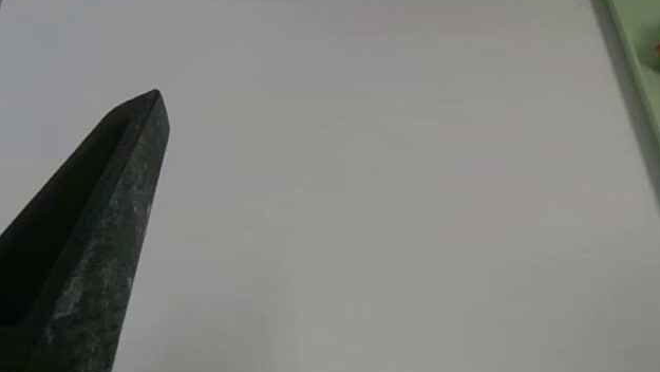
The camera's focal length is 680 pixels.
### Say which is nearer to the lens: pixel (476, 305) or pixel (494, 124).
pixel (476, 305)

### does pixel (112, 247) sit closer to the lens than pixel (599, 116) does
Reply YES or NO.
YES

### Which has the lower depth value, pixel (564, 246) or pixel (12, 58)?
pixel (564, 246)

